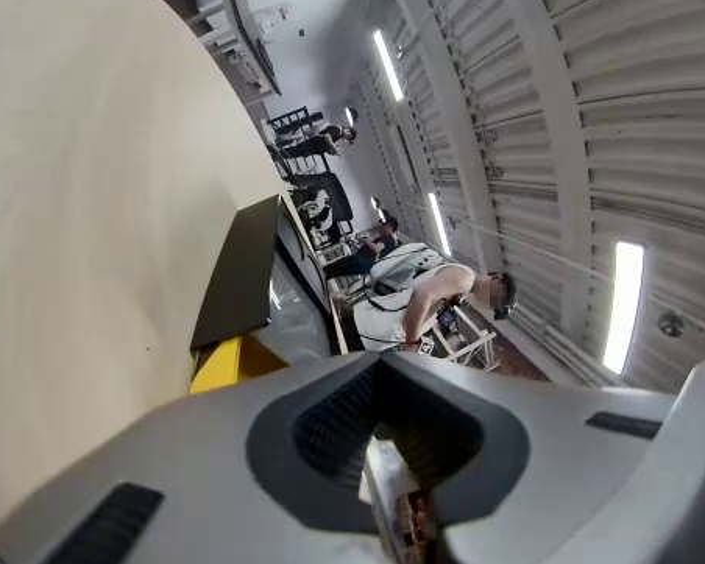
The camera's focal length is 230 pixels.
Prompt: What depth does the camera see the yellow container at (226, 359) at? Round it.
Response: 17 centimetres

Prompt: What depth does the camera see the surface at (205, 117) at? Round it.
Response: 29 centimetres

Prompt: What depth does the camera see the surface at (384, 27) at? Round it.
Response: 251 centimetres

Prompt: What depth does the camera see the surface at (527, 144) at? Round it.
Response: 170 centimetres

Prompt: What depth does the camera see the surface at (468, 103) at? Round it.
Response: 216 centimetres

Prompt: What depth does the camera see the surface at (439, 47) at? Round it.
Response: 184 centimetres

